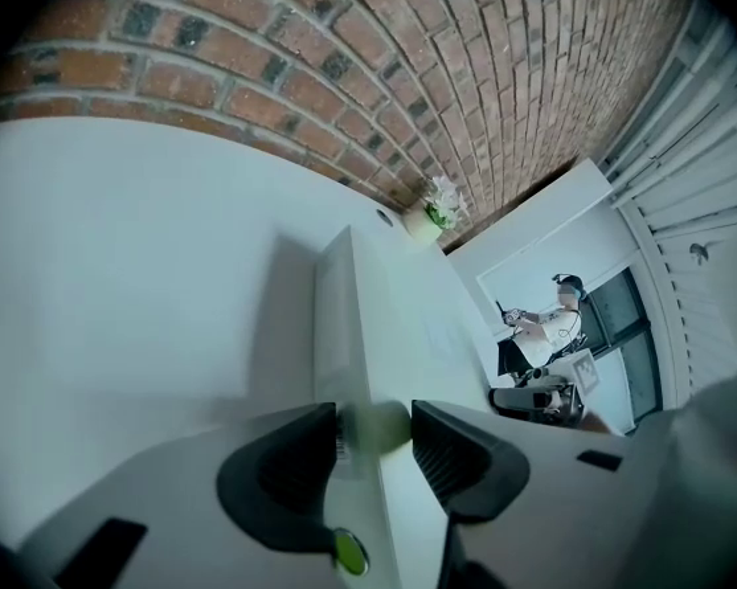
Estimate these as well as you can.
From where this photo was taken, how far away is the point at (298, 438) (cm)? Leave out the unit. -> 7.1
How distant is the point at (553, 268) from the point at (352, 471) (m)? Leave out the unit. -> 2.271
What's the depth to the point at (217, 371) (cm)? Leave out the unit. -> 10.2
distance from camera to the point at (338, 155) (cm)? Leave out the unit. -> 36.9
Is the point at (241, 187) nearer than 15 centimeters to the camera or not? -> No.
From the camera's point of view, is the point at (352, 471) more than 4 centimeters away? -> Yes.
